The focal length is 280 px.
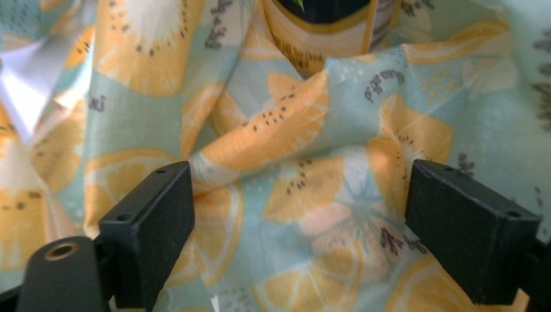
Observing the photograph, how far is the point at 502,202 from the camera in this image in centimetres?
6.4

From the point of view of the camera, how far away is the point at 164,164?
0.09 m

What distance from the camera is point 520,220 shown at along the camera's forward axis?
0.06 meters

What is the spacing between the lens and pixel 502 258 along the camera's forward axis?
0.06m

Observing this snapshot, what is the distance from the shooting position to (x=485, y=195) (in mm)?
68

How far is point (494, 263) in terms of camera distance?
61mm

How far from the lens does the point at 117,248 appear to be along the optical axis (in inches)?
2.38

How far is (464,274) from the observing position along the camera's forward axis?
0.07 meters

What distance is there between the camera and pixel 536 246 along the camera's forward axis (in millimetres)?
59
